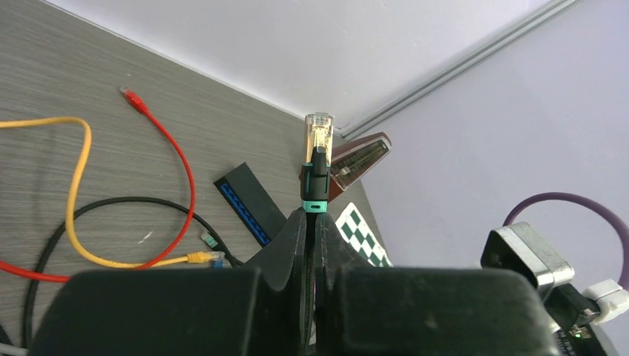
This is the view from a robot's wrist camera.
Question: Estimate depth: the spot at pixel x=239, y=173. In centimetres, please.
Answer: 53.4

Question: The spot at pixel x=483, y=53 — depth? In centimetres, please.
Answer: 85.3

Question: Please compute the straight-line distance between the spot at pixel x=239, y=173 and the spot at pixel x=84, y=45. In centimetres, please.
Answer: 28.0

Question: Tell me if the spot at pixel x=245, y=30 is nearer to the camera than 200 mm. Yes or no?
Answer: no

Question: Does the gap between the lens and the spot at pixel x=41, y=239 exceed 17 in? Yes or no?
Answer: no

